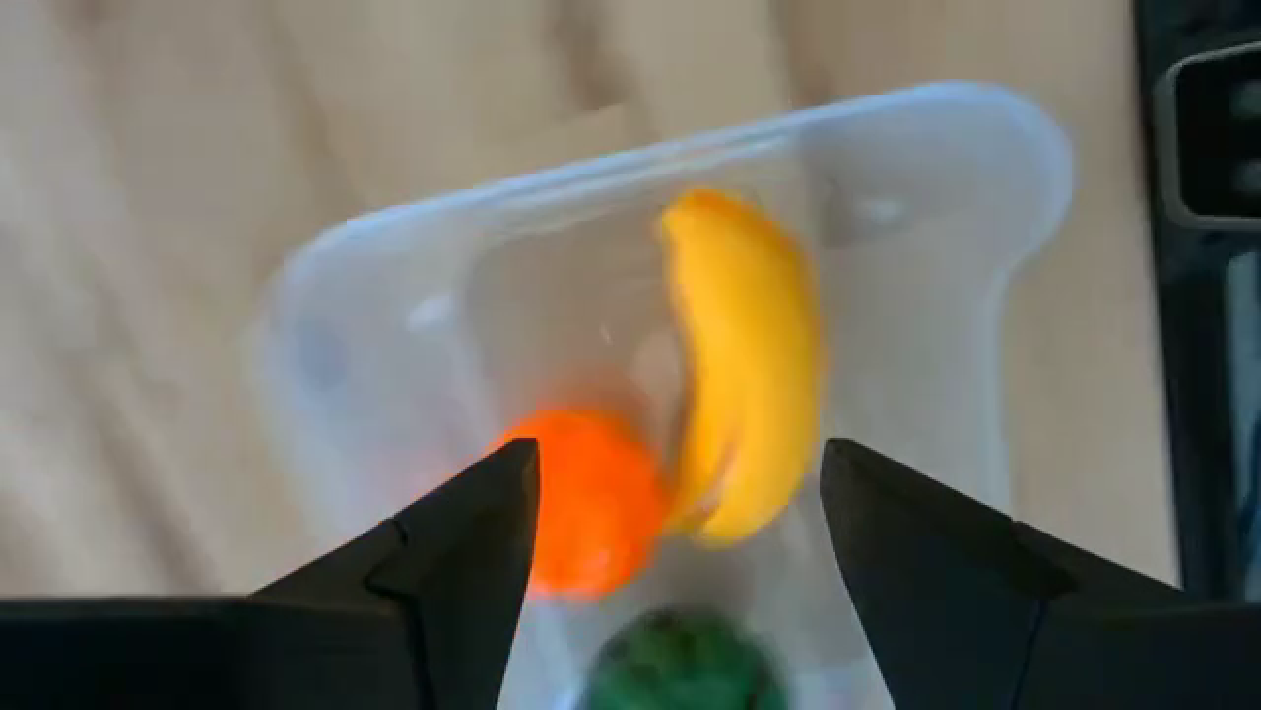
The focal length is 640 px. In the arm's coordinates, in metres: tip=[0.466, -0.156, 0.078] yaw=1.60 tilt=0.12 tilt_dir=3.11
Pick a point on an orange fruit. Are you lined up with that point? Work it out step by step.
Orange fruit: at (582, 499)
Where the gripper would land: (669, 363)
Offset right in the picture ≈ -0.023 m
Offset up in the picture ≈ -0.024 m
Picture right, in the arm's axes = (cos(yaw), sin(yaw)) = (cos(1.60), sin(1.60)) = (-0.029, 1.000)
Picture up, in the arm's axes = (-sin(yaw), cos(yaw)) = (-1.000, -0.029)
Move = offset right × picture right + offset up × picture up = -0.023 × (-0.029, 1.000) + (-0.024) × (-1.000, -0.029) = (0.025, -0.022) m
Goal = tip + move = (0.466, -0.156) + (0.025, -0.022) = (0.491, -0.178) m
Length of the move = √(0.025² + (-0.022)²) = 0.033 m
Lined up (within 0.02 m)? 0.033 ≥ 0.02, so no
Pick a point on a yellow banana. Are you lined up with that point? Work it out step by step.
Yellow banana: at (745, 355)
Where the gripper would land: (669, 363)
Offset right in the picture ≈ 0.015 m
Offset up in the picture ≈ 0.012 m
Picture right, in the arm's axes = (cos(yaw), sin(yaw)) = (cos(1.60), sin(1.60)) = (-0.029, 1.000)
Picture up, in the arm's axes = (-sin(yaw), cos(yaw)) = (-1.000, -0.029)
Move = offset right × picture right + offset up × picture up = 0.015 × (-0.029, 1.000) + 0.012 × (-1.000, -0.029) = (-0.012, 0.015) m
Goal = tip + move = (0.466, -0.156) + (-0.012, 0.015) = (0.454, -0.141) m
Length of the move = √((-0.012)² + 0.015²) = 0.019 m
Lined up (within 0.02 m)? 0.019 < 0.02, so yes
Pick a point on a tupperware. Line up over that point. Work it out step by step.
Tupperware: at (355, 296)
Where the gripper would land: (669, 363)
Offset right in the picture ≈ -0.089 m
Offset up in the picture ≈ 0.021 m
Picture right, in the arm's axes = (cos(yaw), sin(yaw)) = (cos(1.60), sin(1.60)) = (-0.029, 1.000)
Picture up, in the arm's axes = (-sin(yaw), cos(yaw)) = (-1.000, -0.029)
Move = offset right × picture right + offset up × picture up = -0.089 × (-0.029, 1.000) + 0.021 × (-1.000, -0.029) = (-0.018, -0.090) m
Goal = tip + move = (0.466, -0.156) + (-0.018, -0.090) = (0.448, -0.246) m
Length of the move = √((-0.018)² + (-0.090)²) = 0.092 m
Lined up before moving (within 0.02 m)? 0.092 ≥ 0.02, so no
